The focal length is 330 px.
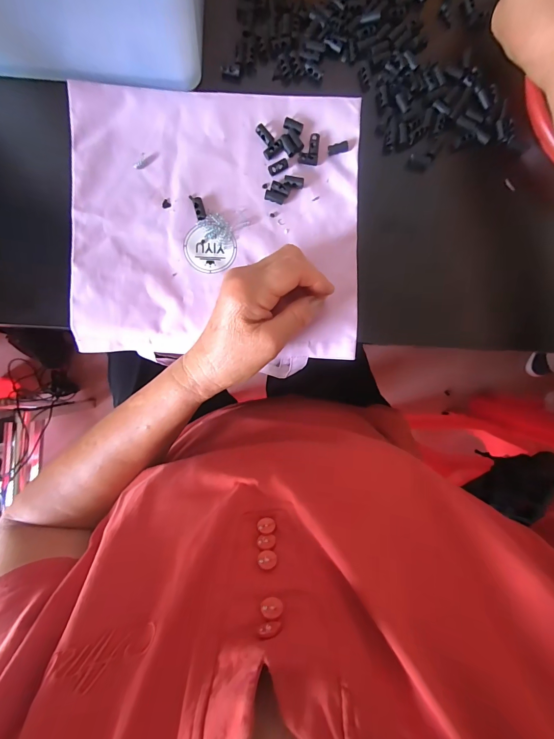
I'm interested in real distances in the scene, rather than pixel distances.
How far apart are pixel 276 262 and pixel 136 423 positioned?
175mm

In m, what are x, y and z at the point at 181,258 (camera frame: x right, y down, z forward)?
(-0.089, -0.103, 0.303)

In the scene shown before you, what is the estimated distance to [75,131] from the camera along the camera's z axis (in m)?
0.29

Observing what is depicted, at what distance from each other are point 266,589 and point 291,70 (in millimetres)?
424

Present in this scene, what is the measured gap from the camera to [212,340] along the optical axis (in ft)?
0.83

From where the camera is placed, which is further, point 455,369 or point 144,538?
point 455,369

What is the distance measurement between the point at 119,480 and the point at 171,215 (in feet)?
0.81

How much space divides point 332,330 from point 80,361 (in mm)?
985

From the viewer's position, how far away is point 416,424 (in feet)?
3.70

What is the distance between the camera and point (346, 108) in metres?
0.30

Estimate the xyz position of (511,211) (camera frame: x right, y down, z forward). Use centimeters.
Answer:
(24.5, -16.5, 34.0)

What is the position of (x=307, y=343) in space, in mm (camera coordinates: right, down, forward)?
(29, -25, 309)

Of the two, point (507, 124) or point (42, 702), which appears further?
point (507, 124)

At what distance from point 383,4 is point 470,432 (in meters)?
1.01

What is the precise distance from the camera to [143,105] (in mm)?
301

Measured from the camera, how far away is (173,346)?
12.18 inches

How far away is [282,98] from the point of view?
1.001 feet

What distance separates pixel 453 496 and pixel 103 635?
21.9 cm

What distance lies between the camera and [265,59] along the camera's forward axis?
1.024ft

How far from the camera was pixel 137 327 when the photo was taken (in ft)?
0.98

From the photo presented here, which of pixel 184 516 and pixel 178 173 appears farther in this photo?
pixel 178 173

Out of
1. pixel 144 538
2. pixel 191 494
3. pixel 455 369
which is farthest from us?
pixel 455 369

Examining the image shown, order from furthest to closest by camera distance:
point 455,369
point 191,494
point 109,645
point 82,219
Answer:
point 455,369, point 82,219, point 191,494, point 109,645
